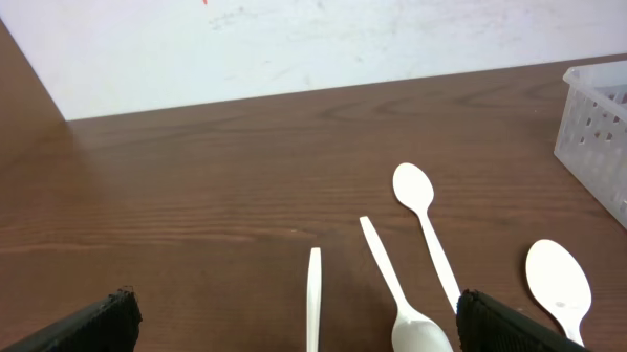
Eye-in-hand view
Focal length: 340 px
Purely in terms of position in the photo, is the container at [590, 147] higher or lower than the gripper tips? In the photo, the container at [590, 147] appears higher than the gripper tips.
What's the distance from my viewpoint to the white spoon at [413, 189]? Around 13.7 in.
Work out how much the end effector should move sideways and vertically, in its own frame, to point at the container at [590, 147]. The in-plane displacement from the gripper axis to the container at [590, 147] amounts to 10.5 in right and 1.1 in down.
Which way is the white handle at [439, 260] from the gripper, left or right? It's right for the white handle at [439, 260].
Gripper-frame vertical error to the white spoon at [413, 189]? The up/down move of the end effector in its own frame that lines it up with the white spoon at [413, 189] is 3.2 in down.
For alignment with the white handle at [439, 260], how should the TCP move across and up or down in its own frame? Move the gripper 4.8 in right and 4.2 in down.
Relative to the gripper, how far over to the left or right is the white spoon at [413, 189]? 4.8 in right, more or less.
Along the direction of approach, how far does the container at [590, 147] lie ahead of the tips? Roughly 8.6 in.
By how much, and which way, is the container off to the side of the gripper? Approximately 10.5 in right.
